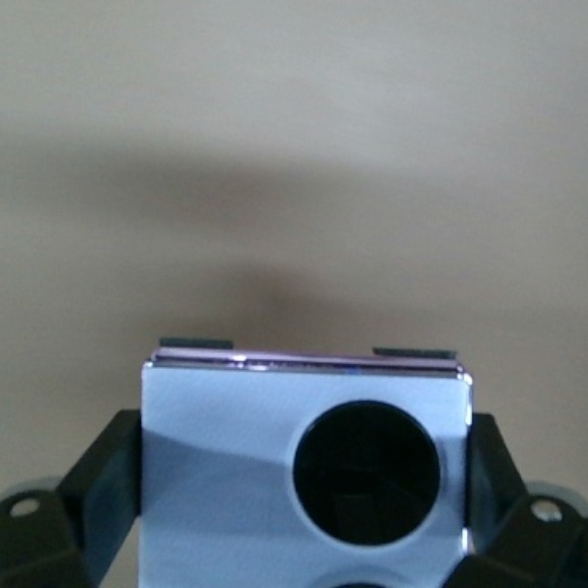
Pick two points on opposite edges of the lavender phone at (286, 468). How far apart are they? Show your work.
Actual span ≈ 7.1 cm
Endpoints: (144, 467), (465, 471)
Span in pixels = √((465 - 144)² + (471 - 467)²) = 321 px
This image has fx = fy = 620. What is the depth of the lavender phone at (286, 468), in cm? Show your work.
Distance = focal length × actual span / span in pixels = 620 × 7.1 / 321 = 13.7 cm
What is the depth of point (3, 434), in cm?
30.5
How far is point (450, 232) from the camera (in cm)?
31.6
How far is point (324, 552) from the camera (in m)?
0.132
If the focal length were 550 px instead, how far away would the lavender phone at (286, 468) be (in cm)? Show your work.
Distance = focal length × actual span / span in pixels = 550 × 7.1 / 321 = 12.2 cm
